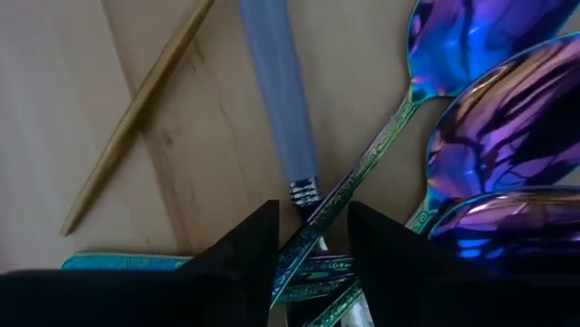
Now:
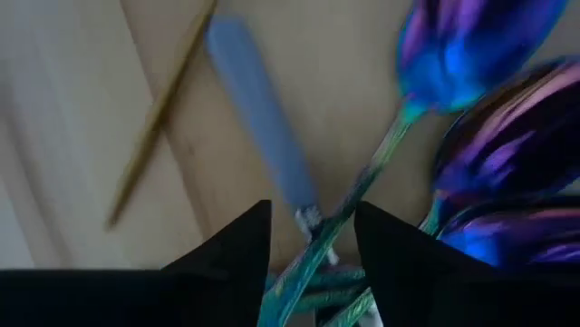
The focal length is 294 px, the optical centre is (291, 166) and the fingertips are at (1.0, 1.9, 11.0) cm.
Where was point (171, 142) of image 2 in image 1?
[148, 140]
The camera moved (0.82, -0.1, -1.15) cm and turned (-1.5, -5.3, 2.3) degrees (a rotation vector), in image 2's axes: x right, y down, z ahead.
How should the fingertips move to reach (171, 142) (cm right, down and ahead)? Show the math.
Match in image 1: (148, 140)
Lens distortion: small
Corrected for the turn = (148, 140) rotated by (1.5, 5.3, -2.3) degrees = (179, 138)
Shift in x = 179 - 171 = 8 px, too small to triangulate
Depth ≈ 13.2 cm
Right of the camera = (x - centre x) · depth / focal length = (171 - 291) · 13.2 / 294 = -5.4 cm
Down from the camera = (y - centre y) · depth / focal length = (142 - 166) · 13.2 / 294 = -1.1 cm
Offset = (right, down, depth) - fingertips = (-5.4, -1.1, 13.2) - (1.0, 1.9, 11.0) = (-6.4, -3.0, 2.2) cm
Between the fingers? no
